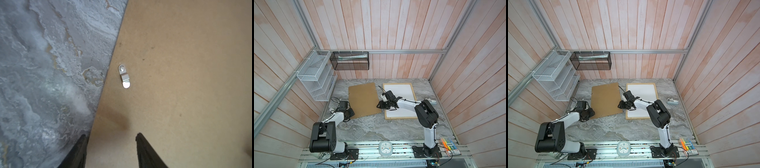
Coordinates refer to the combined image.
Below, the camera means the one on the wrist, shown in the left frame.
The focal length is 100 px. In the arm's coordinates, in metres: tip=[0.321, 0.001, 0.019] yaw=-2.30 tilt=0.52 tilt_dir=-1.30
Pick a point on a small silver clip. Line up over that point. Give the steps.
Small silver clip: pixel (124, 76)
Where the gripper would land: (108, 135)
Offset right in the image ≈ 0.016 m
Offset up in the image ≈ 0.057 m
Image right, in the arm's axes = (cos(yaw), sin(yaw)) = (cos(-2.30), sin(-2.30)) = (-0.666, -0.746)
Image up, in the arm's axes = (-sin(yaw), cos(yaw)) = (0.746, -0.666)
Move = offset right * image right + offset up * image up = 0.016 * (-0.666, -0.746) + 0.057 * (0.746, -0.666) = (0.032, -0.050) m
New position = tip + move = (0.321, 0.001) + (0.032, -0.050) = (0.353, -0.049) m
Distance to move = sqrt(0.032^2 + (-0.050)^2) = 0.059 m
Lined up before the move (within 0.02 m)? 0.059 >= 0.02, so no
